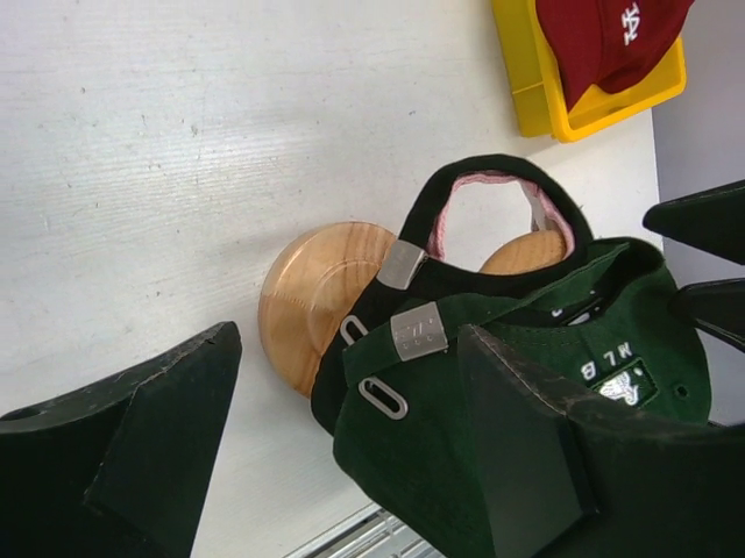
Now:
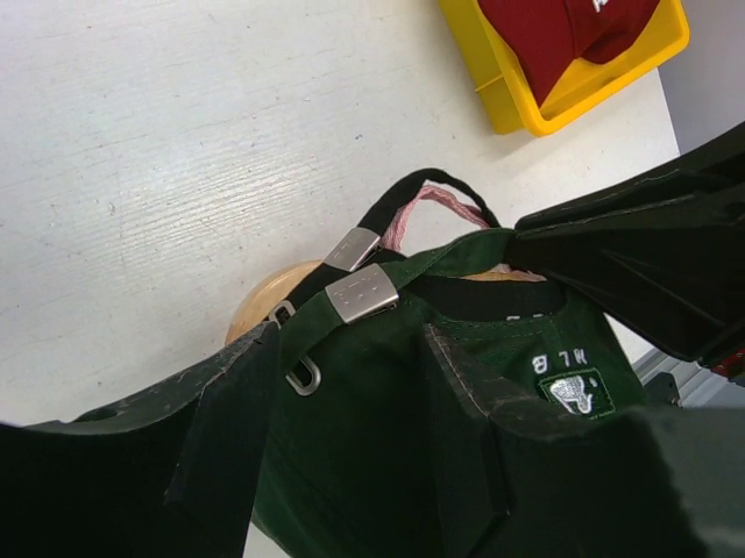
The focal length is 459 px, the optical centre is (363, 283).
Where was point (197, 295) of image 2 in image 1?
[256, 227]
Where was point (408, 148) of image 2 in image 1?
[450, 132]
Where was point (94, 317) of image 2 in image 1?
[163, 230]
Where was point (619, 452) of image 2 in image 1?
on the gripper
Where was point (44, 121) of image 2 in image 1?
[148, 35]
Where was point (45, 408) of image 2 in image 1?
[106, 308]
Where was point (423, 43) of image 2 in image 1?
[475, 42]
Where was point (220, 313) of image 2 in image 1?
[274, 248]
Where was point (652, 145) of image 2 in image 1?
[638, 174]
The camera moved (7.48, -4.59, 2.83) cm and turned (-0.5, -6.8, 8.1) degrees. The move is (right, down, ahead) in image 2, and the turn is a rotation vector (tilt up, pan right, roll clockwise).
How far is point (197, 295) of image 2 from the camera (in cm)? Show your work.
Same point in image 1: (256, 227)
Lens distortion: small
Corrected for the turn = (256, 227) rotated by (0.5, 6.8, -8.1) degrees = (305, 236)
Shift in x = 305 - 197 = 108 px
Pixels from centre = 305 - 363 = -58 px
Depth = (focal length × move right - pixels from centre × move ahead) / shift = (459 × 7.48 - (-58) × 2.83) / 108 = (3433.32 - (-164.14)) / 108 = 3597.46 / 108 = 33.3 cm
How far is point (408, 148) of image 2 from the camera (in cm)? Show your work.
Same point in image 1: (450, 132)
Lens distortion: small
Corrected for the turn = (450, 132) rotated by (0.5, 6.8, -8.1) degrees = (485, 108)
Shift in x = 485 - 408 = 77 px
Pixels from centre = 485 - 363 = 122 px
Depth = (focal length × move right - pixels from centre × move ahead) / shift = (459 × 7.48 - 122 × 2.83) / 77 = (3433.32 - 345.26) / 77 = 3088.06 / 77 = 40.1 cm
